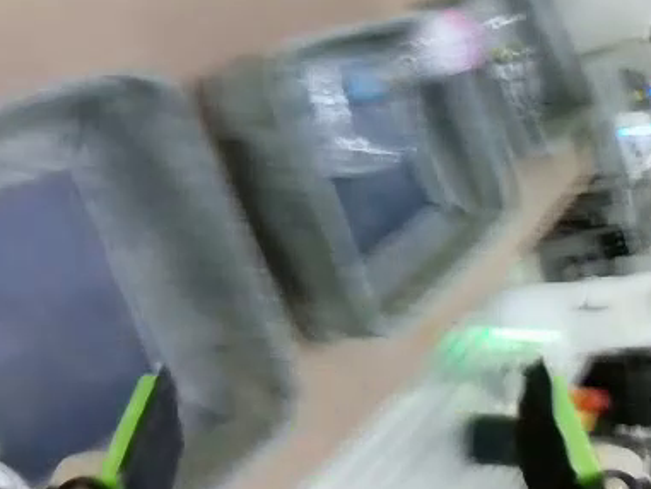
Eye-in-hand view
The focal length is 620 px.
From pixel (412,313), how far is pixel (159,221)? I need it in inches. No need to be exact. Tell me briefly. roughly 8 in
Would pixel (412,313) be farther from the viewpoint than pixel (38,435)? yes
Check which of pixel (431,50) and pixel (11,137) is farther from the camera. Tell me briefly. Pixel (431,50) is the more distant one.
